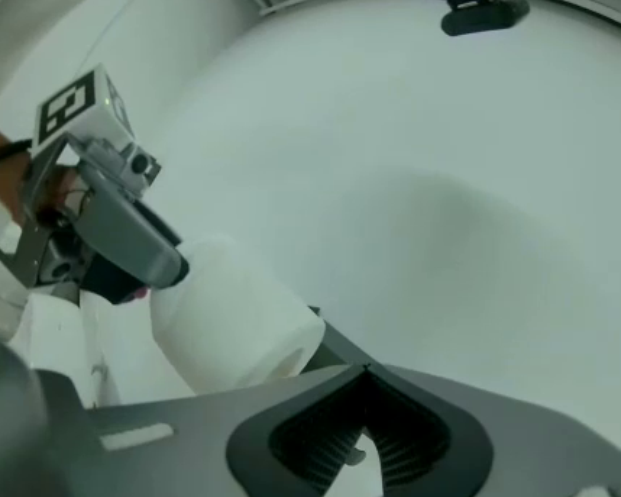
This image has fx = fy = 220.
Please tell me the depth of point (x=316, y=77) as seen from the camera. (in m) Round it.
0.53 m

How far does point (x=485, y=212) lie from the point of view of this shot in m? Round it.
0.22 m

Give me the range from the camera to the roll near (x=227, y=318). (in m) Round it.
0.12 m

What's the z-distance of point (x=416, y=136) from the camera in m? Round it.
0.31 m

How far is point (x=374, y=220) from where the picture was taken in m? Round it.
0.29 m

